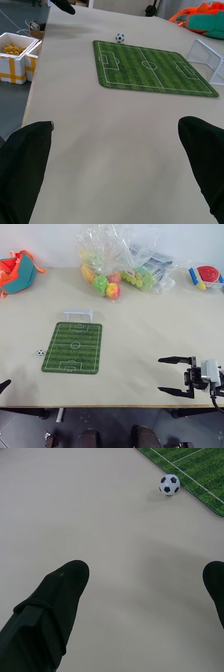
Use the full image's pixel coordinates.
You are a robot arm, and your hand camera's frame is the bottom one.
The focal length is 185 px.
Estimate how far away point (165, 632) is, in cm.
12.3
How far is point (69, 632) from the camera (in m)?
0.077
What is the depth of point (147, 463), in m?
0.285
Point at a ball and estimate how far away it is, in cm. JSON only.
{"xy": [170, 485], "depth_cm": 21.8}
